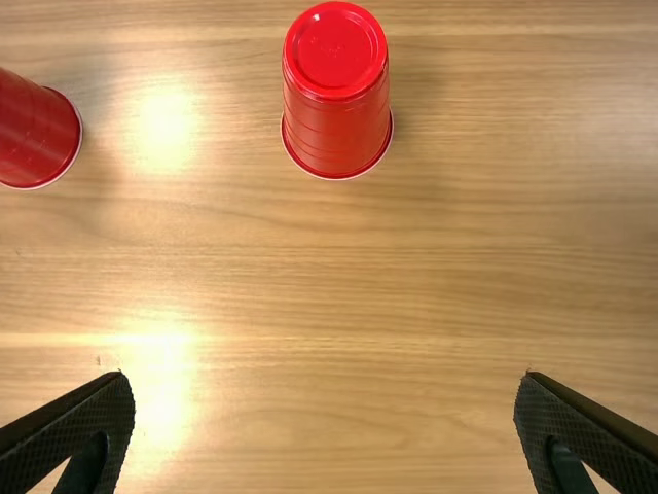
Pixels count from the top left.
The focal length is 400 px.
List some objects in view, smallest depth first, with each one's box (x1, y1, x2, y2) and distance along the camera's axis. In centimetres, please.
- red plastic cup: [282, 2, 393, 179]; 25.4 cm
- red plastic cup: [0, 69, 82, 189]; 32.1 cm

